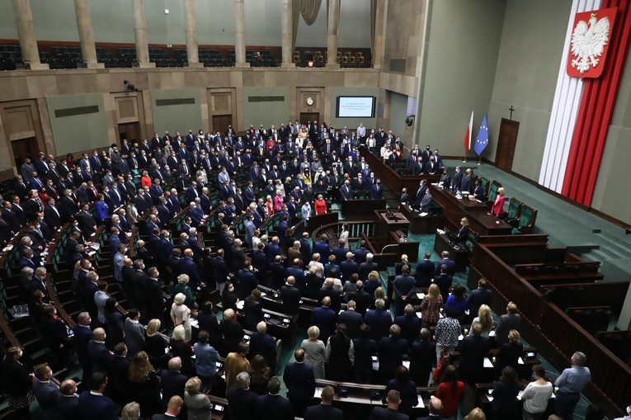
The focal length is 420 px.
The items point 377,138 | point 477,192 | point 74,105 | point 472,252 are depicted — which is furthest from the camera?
point 377,138

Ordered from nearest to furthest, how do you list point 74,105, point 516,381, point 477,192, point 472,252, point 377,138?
point 516,381 → point 472,252 → point 477,192 → point 74,105 → point 377,138

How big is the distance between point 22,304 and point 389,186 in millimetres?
12165

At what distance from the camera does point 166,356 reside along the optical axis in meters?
5.68

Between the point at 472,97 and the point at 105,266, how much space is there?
16994mm

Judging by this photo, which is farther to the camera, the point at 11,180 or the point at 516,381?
the point at 11,180

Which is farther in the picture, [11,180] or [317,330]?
[11,180]

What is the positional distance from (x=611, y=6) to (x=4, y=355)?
16.3m

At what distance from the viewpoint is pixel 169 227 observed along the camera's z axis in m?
10.6

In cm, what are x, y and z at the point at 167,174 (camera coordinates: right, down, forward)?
(-513, -122, 1446)

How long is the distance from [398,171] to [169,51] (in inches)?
610

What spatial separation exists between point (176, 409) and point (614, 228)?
41.6 feet

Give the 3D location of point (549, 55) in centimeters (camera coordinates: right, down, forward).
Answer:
(837, -551, 1495)

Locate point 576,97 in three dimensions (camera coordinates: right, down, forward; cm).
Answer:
(849, -365, 1363)

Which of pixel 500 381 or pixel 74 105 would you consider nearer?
pixel 500 381

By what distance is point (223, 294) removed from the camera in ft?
22.1

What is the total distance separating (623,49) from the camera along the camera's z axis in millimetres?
11703

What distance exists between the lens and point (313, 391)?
5004mm

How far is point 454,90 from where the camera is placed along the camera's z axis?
19234 millimetres

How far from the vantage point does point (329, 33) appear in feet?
78.4

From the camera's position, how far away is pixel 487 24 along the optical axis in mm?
18344

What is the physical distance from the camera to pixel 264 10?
85.4 ft

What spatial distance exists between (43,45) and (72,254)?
1597 centimetres
